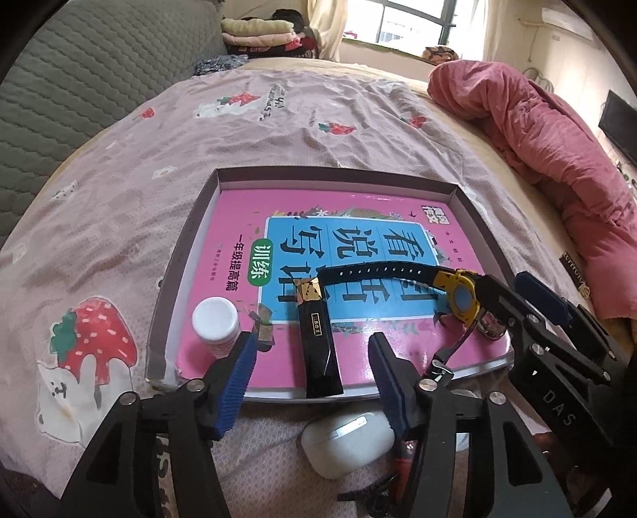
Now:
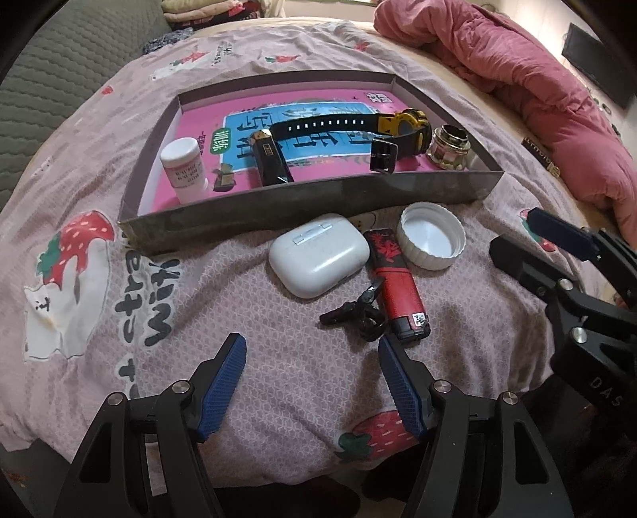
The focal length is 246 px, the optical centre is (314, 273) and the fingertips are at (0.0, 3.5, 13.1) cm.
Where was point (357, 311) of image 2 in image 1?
[370, 498]
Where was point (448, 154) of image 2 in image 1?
[493, 325]
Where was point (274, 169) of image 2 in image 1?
[320, 353]
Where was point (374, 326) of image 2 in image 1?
[379, 513]
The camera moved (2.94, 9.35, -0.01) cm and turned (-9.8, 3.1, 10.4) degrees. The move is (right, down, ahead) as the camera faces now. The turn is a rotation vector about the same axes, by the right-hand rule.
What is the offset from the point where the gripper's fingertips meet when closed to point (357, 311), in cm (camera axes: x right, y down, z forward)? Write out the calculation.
Same point in image 1: (370, 498)
Lens distortion: too large to triangulate
Depth: about 12.6 cm
Right of the camera = (x - centre x) * depth / focal length = (357 - 314) * 12.6 / 246 = 2.2 cm
Down from the camera = (y - centre y) * depth / focal length = (311 - 273) * 12.6 / 246 = 1.9 cm
From the fingertips = (right, down, depth) - fingertips = (2.2, 1.9, 12.6) - (0.0, 3.5, 13.1) = (2.2, -1.6, -0.5) cm
Would the fingertips close on that exact spot? maybe
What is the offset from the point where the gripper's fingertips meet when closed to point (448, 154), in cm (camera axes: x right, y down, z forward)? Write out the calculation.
Same point in image 1: (493, 325)
Lens distortion: too large to triangulate
Depth: about 17.7 cm
Right of the camera: about 12.0 cm
Down from the camera: about -10.6 cm
From the fingertips = (right, down, depth) - fingertips = (12.0, -10.6, 17.7) - (0.0, 3.5, 13.1) = (12.0, -14.1, 4.6) cm
Would the fingertips close on that exact spot? no
